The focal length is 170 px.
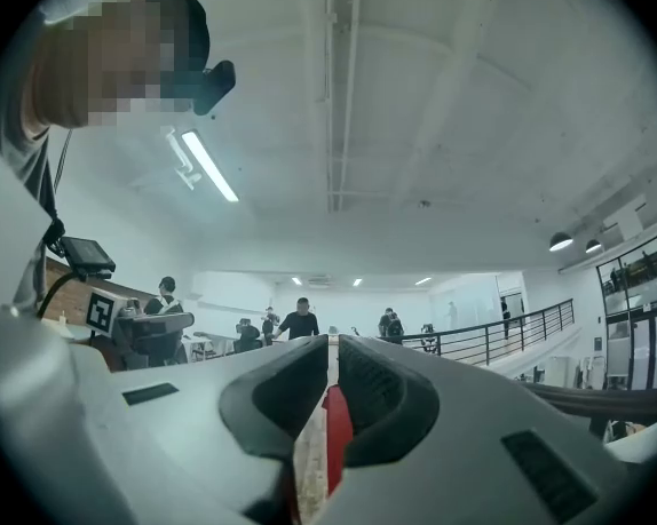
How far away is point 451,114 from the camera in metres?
1.62

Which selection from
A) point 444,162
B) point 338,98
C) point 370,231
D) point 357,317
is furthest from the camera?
point 357,317

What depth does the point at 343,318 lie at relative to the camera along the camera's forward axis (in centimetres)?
661.7

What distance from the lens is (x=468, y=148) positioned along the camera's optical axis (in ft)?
6.72

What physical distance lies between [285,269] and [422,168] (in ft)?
10.84

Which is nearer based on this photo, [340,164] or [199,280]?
[340,164]

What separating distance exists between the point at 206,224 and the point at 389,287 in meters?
6.65

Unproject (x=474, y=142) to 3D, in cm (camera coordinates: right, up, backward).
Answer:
(239.8, 195.1, -192.0)

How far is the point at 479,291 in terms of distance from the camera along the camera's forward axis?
508.5cm

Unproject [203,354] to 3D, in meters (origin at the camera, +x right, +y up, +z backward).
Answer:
(-2.816, -2.087, -3.154)

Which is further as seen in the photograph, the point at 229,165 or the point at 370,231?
the point at 370,231

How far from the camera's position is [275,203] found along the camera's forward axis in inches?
141.09

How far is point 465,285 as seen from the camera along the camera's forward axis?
5.73 m

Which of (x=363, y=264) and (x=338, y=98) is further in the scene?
(x=363, y=264)

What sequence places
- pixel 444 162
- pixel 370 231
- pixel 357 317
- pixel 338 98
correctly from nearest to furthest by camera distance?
pixel 338 98, pixel 444 162, pixel 370 231, pixel 357 317

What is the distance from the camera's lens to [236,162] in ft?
8.06

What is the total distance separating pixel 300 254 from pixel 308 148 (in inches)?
79.48

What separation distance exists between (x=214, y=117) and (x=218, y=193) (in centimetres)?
179.4

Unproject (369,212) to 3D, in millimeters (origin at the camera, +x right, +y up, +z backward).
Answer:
(899, 1114, -3647)

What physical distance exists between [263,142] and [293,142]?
45.3cm

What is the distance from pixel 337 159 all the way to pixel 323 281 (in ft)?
16.86

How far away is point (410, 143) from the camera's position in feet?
7.20

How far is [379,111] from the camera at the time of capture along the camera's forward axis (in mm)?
1767
